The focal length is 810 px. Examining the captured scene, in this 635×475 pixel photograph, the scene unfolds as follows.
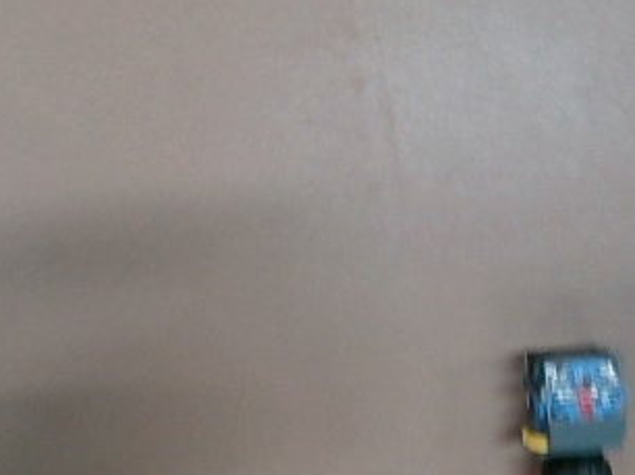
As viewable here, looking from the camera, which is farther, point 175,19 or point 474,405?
point 474,405

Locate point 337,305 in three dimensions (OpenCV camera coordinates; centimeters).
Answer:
(0.8, 3.0, 34.7)

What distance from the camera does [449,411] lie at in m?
0.353

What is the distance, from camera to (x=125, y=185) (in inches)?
13.28

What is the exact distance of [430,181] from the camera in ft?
1.128

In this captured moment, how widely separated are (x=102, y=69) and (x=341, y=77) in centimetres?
9.9

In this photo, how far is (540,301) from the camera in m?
0.351

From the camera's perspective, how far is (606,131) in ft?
1.134

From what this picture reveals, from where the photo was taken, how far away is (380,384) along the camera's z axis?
350 millimetres

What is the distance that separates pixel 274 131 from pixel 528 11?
0.385 feet

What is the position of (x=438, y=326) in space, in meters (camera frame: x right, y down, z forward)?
(0.052, 0.039, 0.349)

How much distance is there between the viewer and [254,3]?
1.093 feet

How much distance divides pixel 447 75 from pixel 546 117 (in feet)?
0.151

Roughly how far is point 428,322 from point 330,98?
10.5 cm

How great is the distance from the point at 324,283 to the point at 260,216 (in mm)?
40

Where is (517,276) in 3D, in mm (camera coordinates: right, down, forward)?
(86, 17, 349)

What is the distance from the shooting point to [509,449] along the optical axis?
14.01 inches

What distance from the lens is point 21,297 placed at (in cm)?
33.9

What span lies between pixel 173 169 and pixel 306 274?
72 mm
